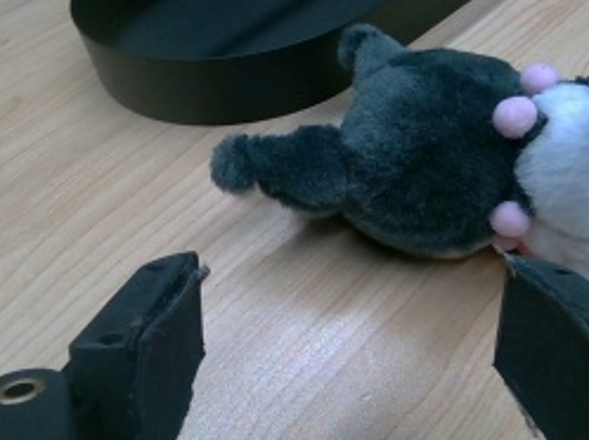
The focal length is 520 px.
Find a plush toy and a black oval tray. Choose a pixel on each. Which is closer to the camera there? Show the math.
Plush toy: pixel (481, 154), depth ≈ 13.3 cm
Black oval tray: pixel (223, 72), depth ≈ 20.0 cm
Comparison: 13.3 < 20.0
Closer to the camera: plush toy
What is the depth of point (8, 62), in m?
0.27
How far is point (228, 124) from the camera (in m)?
0.22
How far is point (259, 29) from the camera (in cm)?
25.7
